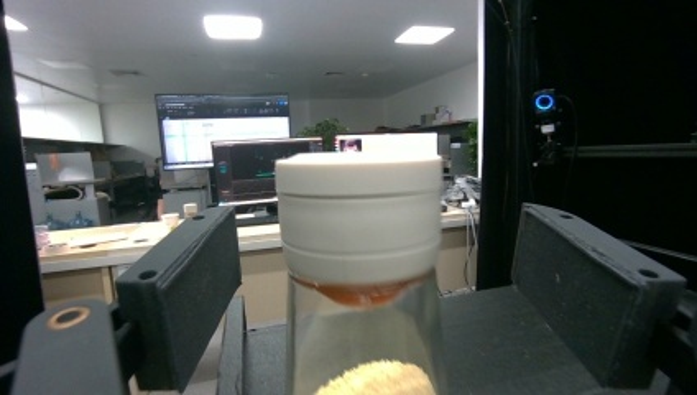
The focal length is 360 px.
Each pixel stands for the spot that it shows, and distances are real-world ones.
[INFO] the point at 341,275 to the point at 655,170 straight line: 114 cm
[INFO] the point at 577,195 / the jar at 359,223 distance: 123 cm
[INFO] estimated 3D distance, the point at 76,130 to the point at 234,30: 305 cm
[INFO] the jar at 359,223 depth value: 9 cm
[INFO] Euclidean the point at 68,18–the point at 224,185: 332 cm
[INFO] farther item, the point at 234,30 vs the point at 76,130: the point at 76,130
